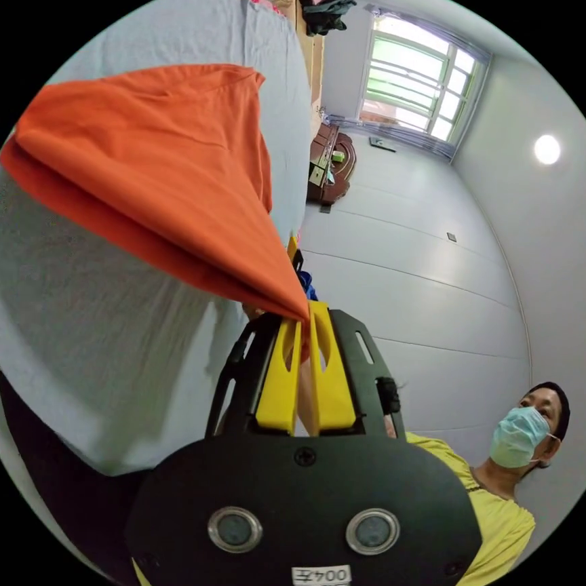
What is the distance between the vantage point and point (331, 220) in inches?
87.10

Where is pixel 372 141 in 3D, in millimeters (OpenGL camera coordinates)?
(1456, 2961, -2817)

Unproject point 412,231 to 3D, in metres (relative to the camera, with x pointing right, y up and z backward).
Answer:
(1.489, 0.802, -2.052)

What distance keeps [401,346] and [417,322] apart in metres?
0.313

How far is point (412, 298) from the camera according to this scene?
172.1cm

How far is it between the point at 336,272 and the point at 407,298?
0.795 m

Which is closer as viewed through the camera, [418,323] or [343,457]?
[343,457]

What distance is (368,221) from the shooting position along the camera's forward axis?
215.1cm

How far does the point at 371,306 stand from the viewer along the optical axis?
1735 millimetres

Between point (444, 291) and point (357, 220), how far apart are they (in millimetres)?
1323

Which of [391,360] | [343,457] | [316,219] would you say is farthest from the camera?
[316,219]

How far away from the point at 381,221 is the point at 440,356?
169.9 cm

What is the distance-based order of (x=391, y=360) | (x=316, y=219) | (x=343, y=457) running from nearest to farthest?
(x=343, y=457)
(x=391, y=360)
(x=316, y=219)

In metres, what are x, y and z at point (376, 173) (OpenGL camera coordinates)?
(1.290, 1.937, -2.535)

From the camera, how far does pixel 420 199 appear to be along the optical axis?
7.496 ft

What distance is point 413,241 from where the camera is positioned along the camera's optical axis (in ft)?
6.543

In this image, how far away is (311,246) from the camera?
2078 mm

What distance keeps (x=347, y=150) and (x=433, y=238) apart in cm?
215.3

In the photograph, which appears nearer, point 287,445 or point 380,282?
point 287,445

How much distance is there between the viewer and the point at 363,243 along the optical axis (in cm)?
203.0

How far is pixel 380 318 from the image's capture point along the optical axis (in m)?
1.681

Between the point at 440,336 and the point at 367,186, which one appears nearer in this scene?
the point at 440,336

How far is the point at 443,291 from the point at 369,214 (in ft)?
4.230
